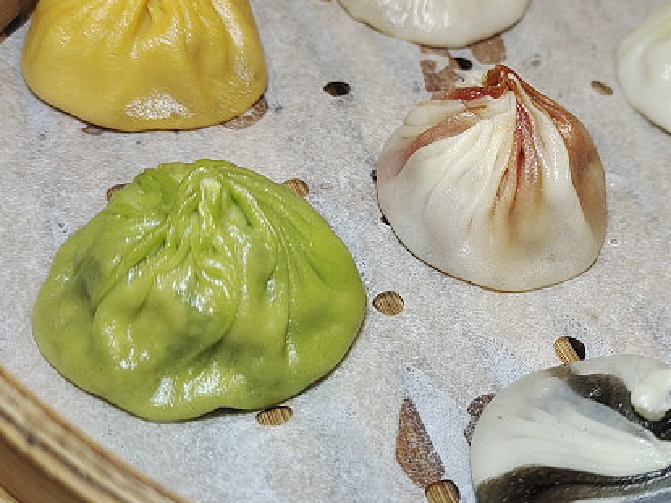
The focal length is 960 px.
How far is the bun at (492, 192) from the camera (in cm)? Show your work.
Edges: (374, 179), (606, 177)
True size ≈ 4.4 cm
Size in the image = √((606 − 374)² + (179 − 177)²) = 232 px
Depth = focal length × true size / size in the image = 960 × 4.4 / 232 = 18.2 cm
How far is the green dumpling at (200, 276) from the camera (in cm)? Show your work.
Edges: (33, 299), (366, 299)
True size ≈ 5.3 cm
Size in the image = 366 − 33 = 333 px
Depth = focal length × true size / size in the image = 960 × 5.3 / 333 = 15.3 cm
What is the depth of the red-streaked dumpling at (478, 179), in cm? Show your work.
Edges: (374, 179), (606, 177)
True size ≈ 4.4 cm
Size in the image = √((606 − 374)² + (179 − 177)²) = 232 px
Depth = focal length × true size / size in the image = 960 × 4.4 / 232 = 18.2 cm
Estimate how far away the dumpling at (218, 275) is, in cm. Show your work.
Edges: (35, 296), (367, 296)
True size ≈ 5.3 cm
Size in the image = 367 − 35 = 332 px
Depth = focal length × true size / size in the image = 960 × 5.3 / 332 = 15.3 cm
